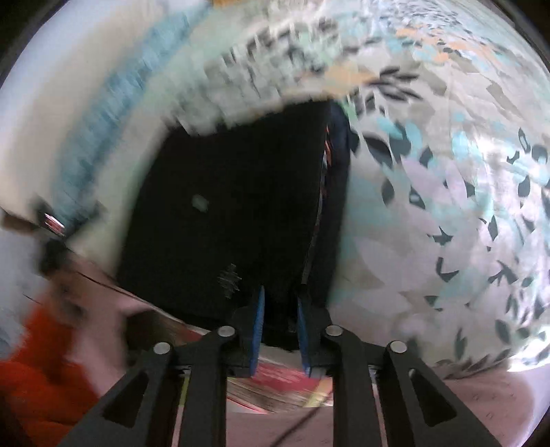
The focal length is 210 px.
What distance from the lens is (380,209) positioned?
0.582 ft

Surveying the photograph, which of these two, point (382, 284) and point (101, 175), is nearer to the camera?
point (382, 284)

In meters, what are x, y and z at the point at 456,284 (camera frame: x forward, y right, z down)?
(0.130, 0.152, 0.041)

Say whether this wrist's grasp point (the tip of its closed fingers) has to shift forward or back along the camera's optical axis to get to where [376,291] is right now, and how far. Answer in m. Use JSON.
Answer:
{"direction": "forward", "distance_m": 0.031}

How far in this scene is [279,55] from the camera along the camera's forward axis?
1.018 feet

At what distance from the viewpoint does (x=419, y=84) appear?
0.602 ft

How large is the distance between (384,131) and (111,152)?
88.8cm

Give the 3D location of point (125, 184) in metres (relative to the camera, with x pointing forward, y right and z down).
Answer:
(0.442, -0.401, -0.135)

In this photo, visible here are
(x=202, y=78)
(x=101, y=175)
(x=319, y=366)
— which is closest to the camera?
(x=319, y=366)

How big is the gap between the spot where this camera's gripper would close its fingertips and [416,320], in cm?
11.8

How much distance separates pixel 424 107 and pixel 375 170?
12.4 cm

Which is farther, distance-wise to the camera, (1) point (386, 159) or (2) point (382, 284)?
(1) point (386, 159)

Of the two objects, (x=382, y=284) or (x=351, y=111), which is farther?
(x=351, y=111)

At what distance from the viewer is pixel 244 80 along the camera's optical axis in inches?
13.15

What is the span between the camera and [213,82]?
385mm

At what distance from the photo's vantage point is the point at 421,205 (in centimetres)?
16.0

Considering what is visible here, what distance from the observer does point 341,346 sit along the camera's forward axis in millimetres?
69

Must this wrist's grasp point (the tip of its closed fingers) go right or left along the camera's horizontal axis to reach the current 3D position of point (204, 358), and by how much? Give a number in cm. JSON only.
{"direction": "left", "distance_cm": 2.7}

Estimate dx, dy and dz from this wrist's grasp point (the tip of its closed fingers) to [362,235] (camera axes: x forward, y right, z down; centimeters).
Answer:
(4.9, 7.4, -3.7)

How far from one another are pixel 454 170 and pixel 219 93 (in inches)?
17.14

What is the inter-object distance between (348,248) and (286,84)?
10.91 inches

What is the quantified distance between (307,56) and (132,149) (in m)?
0.535

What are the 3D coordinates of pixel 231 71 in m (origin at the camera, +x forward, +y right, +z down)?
(0.368, -0.107, -0.374)

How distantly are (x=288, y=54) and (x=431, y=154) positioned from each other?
33.3cm

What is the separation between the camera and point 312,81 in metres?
0.258

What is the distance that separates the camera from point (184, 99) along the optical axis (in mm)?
425

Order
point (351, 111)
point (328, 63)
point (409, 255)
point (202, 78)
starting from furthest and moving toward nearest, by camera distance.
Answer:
point (202, 78) → point (328, 63) → point (351, 111) → point (409, 255)
